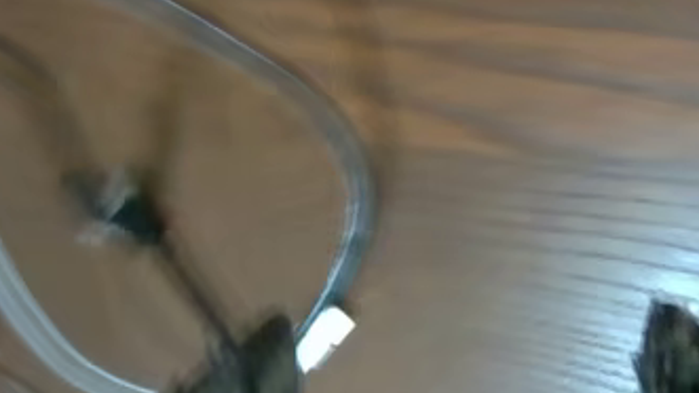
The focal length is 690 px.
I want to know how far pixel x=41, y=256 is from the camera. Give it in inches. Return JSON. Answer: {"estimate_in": 15.9}
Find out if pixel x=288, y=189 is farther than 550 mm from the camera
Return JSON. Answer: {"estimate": false}
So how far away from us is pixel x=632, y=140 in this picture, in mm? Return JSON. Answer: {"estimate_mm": 160}
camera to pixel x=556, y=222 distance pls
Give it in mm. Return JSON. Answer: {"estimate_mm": 180}
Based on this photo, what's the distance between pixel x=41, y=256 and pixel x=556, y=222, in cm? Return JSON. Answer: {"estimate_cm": 31.5}
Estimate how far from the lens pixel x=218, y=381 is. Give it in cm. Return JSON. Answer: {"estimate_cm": 7.9}
